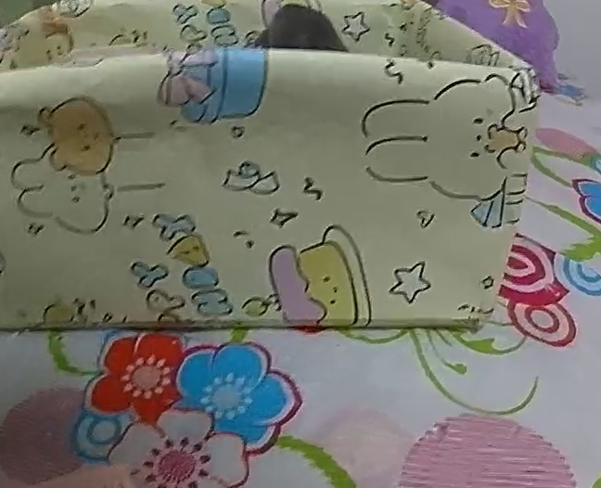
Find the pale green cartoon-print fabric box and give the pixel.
(224, 187)
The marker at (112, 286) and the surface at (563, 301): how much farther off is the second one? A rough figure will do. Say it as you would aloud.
marker not found
